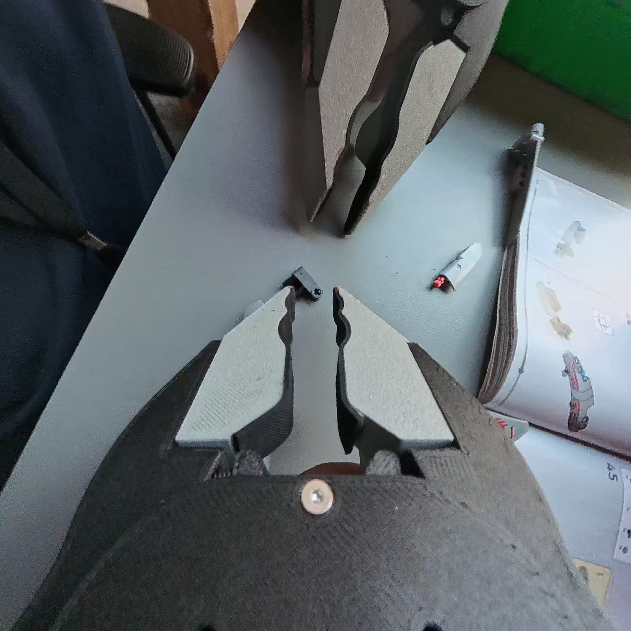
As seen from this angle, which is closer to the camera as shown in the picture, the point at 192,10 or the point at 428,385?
the point at 428,385

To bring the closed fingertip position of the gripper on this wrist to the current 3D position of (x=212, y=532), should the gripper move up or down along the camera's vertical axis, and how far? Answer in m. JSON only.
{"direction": "down", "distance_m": 0.051}

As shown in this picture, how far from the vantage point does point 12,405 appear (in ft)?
0.542

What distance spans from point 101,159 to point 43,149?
38 millimetres

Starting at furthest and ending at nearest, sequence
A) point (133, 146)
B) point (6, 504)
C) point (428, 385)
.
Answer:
point (133, 146)
point (6, 504)
point (428, 385)

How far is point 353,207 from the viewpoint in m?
0.168

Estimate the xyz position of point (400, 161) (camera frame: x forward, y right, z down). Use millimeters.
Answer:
(151, 48, -88)

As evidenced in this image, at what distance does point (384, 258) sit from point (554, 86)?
0.236m

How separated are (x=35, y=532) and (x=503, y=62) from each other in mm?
452

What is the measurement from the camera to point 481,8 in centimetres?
12.3

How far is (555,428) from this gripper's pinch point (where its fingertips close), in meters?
0.172

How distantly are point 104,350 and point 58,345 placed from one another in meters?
0.053

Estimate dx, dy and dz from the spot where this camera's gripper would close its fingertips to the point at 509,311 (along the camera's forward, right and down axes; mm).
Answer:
(19, 126, 11)

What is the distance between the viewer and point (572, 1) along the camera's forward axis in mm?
184

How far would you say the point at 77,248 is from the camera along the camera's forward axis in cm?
17.2

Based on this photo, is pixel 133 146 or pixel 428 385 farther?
pixel 133 146

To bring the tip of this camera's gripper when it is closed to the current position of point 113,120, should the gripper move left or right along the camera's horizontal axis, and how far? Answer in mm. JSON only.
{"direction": "left", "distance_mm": 138}

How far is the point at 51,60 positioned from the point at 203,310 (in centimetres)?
15.7

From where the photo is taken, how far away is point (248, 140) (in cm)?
18.3

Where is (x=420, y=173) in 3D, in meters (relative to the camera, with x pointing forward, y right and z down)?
(0.197, 0.078, -0.106)

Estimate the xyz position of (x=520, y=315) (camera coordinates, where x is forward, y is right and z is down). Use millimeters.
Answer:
(164, 127, 0)

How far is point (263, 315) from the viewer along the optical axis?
10.9cm

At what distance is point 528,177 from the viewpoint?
193 millimetres

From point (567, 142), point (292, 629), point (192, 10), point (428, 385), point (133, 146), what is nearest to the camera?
point (292, 629)

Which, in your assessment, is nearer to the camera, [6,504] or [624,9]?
[6,504]

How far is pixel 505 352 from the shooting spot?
0.531 feet

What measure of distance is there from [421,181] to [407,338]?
117 millimetres
